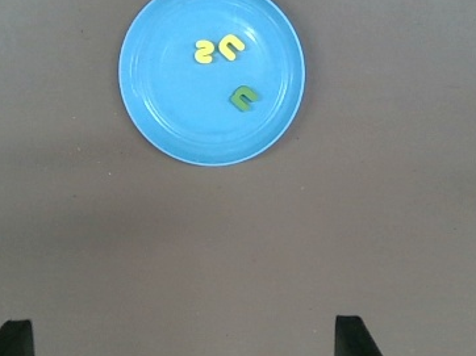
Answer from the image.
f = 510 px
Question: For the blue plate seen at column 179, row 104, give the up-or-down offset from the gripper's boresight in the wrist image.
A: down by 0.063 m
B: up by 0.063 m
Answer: B

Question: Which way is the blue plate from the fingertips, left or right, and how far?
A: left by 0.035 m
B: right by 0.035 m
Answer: A

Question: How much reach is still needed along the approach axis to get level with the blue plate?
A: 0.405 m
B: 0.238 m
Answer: A

